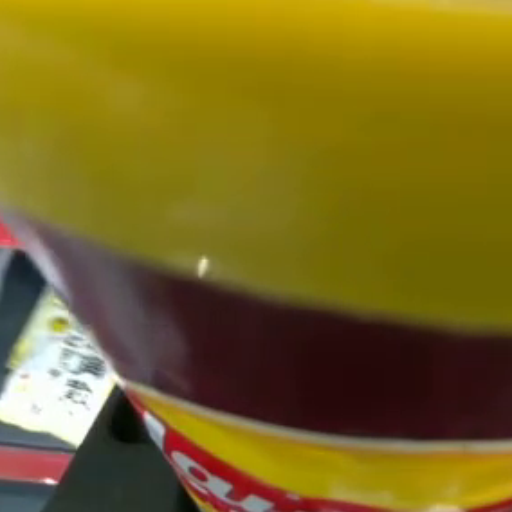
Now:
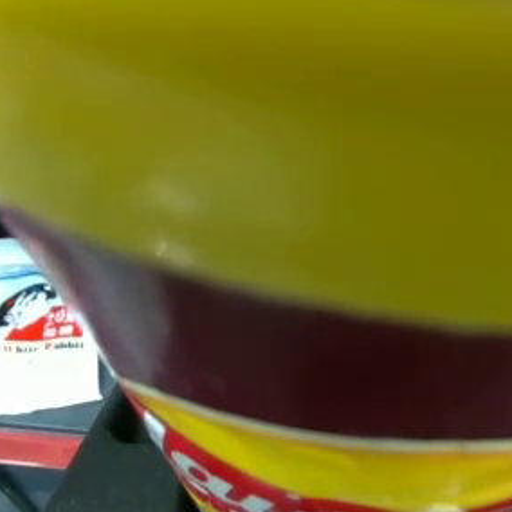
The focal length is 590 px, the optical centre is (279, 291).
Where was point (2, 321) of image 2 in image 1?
out of view
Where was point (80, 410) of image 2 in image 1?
out of view
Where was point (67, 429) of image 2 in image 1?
out of view
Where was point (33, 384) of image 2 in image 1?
out of view
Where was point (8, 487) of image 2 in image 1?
out of view
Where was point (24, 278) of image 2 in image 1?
out of view
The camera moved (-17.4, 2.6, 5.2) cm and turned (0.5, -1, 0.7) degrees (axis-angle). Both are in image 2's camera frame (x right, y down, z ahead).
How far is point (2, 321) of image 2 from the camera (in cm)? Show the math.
In image 1: out of view, so can't triangulate
Depth: about 67.5 cm
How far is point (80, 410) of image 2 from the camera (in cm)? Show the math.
In image 1: out of view, so can't triangulate
Depth: about 64.8 cm
